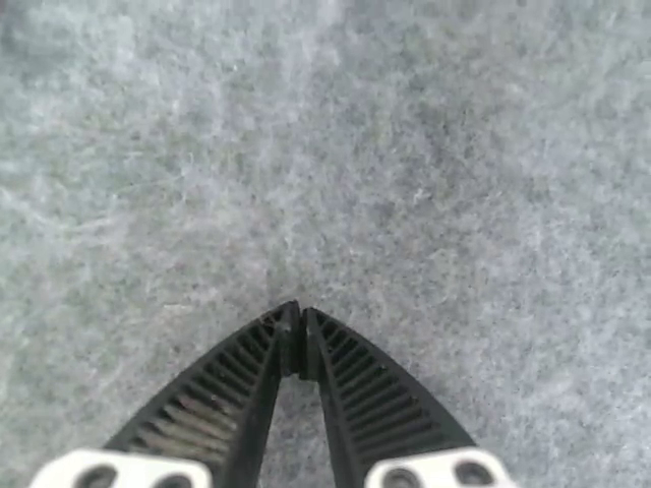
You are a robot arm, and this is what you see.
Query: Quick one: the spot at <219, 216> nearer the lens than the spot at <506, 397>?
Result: Yes
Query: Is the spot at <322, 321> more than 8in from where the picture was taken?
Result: No
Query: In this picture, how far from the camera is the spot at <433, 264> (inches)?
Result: Roughly 5.0in
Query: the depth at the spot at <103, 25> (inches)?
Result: Roughly 4.2in
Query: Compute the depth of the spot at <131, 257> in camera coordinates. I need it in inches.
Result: Roughly 4.3in
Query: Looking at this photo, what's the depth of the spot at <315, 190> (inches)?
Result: Roughly 4.7in
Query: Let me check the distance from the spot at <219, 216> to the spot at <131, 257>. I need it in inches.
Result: Roughly 0.9in
